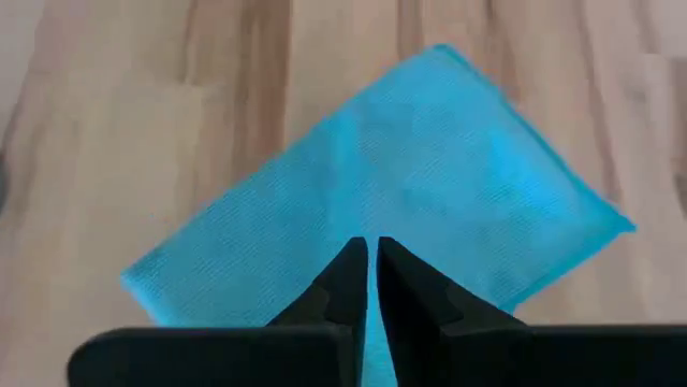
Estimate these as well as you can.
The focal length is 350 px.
Query: Does the surface at column 156, row 127 sit beyond the 8.7cm mark from the camera? Return a boolean.
Result: true
Query: The surface at column 576, row 201 — depth? Tell me briefly.
Result: I'd estimate 17.1cm.
Query: what depth is the surface at column 396, row 239 at
Tell me briefly.
Result: Somewhere near 17.2cm.
Query: How far back from the lens is the surface at column 86, row 333? Tell me briefly.
Result: Close to 16.5cm.
